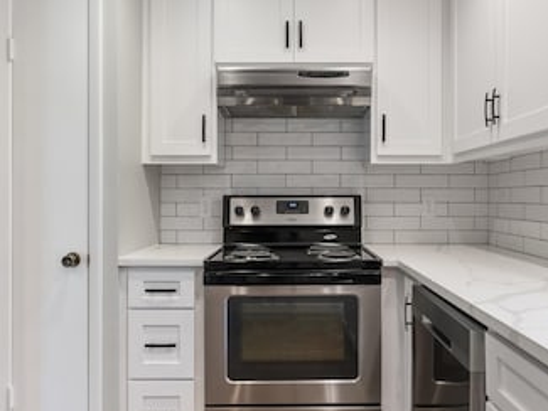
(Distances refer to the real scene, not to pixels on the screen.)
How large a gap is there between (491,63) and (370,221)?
1116mm

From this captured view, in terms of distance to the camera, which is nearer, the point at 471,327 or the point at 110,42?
the point at 471,327

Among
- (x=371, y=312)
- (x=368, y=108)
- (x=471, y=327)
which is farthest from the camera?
(x=368, y=108)

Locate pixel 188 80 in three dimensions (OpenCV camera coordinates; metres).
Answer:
(-0.42, -0.62, 2.51)

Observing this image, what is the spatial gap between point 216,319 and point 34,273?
2.61ft

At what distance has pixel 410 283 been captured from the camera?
2039 mm

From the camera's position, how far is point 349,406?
2170 millimetres

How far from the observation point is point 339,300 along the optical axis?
2168mm

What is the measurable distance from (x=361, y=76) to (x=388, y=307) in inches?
42.7

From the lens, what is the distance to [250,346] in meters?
2.18

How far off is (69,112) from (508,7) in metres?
1.79

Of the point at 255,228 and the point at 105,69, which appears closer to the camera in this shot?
the point at 105,69

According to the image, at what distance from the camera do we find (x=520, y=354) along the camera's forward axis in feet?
3.44

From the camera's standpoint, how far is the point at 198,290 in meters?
2.24

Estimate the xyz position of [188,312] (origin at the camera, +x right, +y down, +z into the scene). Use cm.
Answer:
(-37, 46, 224)

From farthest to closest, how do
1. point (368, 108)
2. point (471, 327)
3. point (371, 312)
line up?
point (368, 108), point (371, 312), point (471, 327)

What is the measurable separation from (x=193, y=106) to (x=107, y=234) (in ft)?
2.49

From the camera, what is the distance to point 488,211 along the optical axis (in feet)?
9.07

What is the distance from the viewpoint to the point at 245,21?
249 cm

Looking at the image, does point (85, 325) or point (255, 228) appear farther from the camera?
point (255, 228)

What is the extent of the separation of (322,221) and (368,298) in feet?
2.17

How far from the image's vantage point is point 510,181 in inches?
97.6

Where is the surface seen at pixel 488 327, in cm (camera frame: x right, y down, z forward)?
(52, 29, 120)
